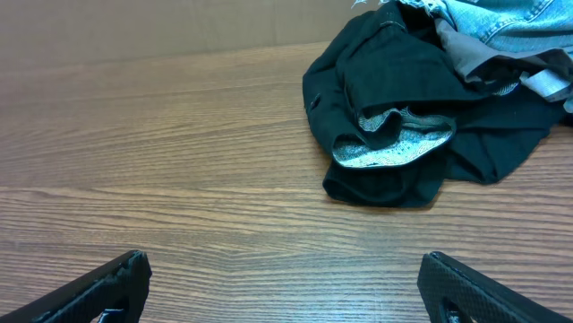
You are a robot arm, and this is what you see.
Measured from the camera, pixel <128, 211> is 30.7 cm away.
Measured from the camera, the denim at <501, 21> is 29.6 cm away.
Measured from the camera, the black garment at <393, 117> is 26.4 cm away.
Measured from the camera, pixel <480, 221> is 24.3 cm away.
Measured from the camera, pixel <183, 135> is 39.4 cm away.
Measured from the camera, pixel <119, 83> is 55.2 cm away.
